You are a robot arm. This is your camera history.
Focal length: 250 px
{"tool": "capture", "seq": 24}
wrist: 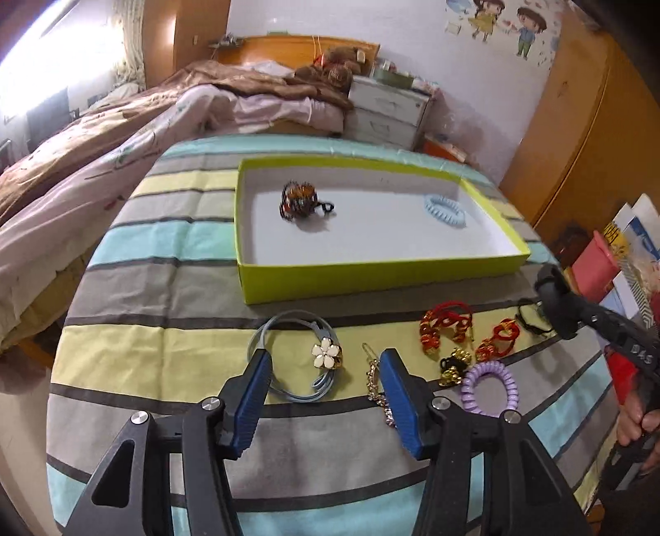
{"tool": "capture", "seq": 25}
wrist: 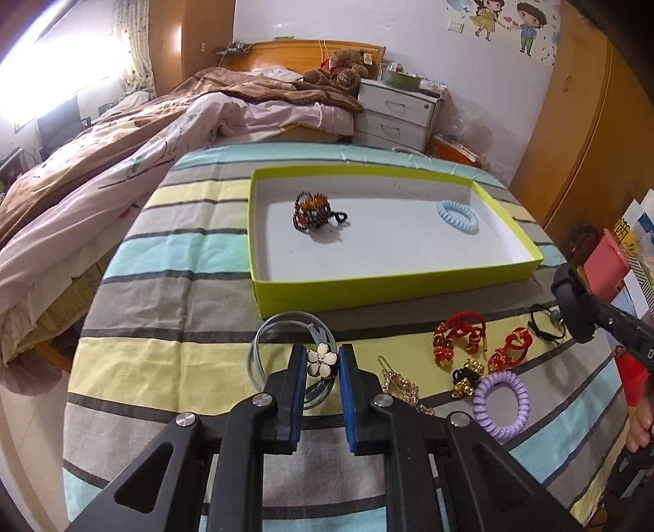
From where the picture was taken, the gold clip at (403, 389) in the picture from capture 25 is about 13.4 cm away.
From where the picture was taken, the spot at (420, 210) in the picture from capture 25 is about 25.4 cm away.
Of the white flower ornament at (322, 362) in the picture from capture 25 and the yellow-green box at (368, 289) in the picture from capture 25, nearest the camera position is the white flower ornament.
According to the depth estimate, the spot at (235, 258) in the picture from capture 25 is 18.4 cm from the camera.
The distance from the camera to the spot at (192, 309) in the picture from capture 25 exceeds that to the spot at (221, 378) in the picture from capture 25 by 2.2 cm.
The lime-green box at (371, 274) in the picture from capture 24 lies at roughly 15.7 cm from the camera.
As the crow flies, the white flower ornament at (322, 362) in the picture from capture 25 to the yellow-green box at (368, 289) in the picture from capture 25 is 5.6 cm.
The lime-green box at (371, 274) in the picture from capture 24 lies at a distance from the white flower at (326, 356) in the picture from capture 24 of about 5.9 cm.
